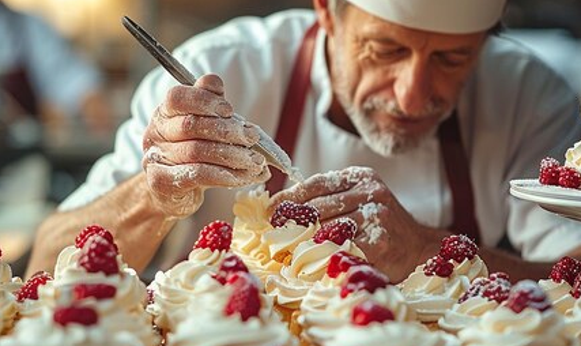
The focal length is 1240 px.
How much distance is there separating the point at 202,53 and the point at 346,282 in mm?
1353

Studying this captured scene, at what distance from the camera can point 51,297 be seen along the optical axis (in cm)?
209

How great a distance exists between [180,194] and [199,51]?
0.72m

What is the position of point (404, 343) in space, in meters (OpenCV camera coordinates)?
(0.18, 0.26, 1.91)

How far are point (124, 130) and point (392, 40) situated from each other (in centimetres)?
74

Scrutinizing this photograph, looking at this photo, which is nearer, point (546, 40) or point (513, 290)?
point (513, 290)

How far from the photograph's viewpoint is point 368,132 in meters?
3.16

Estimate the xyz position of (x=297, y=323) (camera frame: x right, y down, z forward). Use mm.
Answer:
(12, 275, 2274)

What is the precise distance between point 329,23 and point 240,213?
77 cm

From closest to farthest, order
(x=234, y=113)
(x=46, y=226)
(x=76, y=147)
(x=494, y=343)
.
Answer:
1. (x=494, y=343)
2. (x=234, y=113)
3. (x=46, y=226)
4. (x=76, y=147)

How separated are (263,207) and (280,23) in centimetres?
94

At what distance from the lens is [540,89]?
11.3 feet

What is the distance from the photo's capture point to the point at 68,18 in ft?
24.4

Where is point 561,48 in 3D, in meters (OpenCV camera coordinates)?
(1.45, -0.67, 6.65)

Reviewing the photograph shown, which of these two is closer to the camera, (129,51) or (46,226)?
(46,226)

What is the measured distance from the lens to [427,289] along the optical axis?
2.36m

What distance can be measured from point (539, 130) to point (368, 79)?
58cm

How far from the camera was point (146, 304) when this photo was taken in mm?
2331

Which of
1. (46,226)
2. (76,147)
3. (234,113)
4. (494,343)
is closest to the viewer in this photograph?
(494,343)

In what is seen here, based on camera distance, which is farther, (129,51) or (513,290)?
(129,51)

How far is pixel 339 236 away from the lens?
8.09 feet

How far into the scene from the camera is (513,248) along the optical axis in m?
3.41

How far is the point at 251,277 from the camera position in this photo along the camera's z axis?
6.73ft
